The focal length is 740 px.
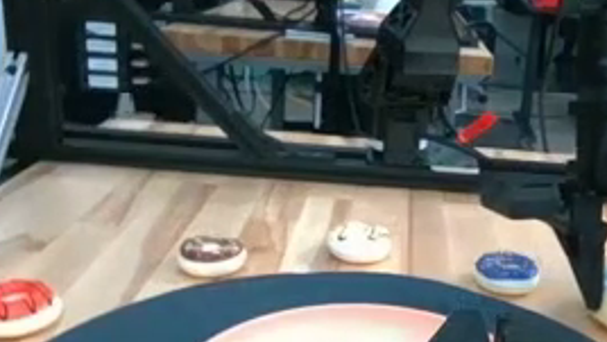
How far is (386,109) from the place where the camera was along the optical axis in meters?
0.753

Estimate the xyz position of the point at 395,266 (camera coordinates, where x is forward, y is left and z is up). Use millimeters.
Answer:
(580, -73, -75)

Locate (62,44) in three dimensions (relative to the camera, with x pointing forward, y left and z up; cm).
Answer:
(81.9, 24.0, 12.7)

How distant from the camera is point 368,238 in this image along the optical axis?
24.14 inches

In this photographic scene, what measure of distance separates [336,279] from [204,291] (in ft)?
0.306

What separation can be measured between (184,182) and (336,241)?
0.215 m

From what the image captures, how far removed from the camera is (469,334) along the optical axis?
3.63 inches

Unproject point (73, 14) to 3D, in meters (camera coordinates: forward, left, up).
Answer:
(0.809, 0.226, 0.155)

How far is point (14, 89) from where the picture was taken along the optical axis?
78.9 centimetres

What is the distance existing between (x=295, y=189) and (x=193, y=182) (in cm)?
10.1

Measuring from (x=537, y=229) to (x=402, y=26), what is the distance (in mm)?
232

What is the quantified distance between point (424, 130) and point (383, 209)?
0.110m

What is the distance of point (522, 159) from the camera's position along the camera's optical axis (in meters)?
0.818

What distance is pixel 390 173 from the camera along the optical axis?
773 mm

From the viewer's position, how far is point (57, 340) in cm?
45.7

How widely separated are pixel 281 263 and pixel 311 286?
5.6 cm

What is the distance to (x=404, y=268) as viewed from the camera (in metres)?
0.575

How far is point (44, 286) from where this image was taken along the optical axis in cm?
49.0
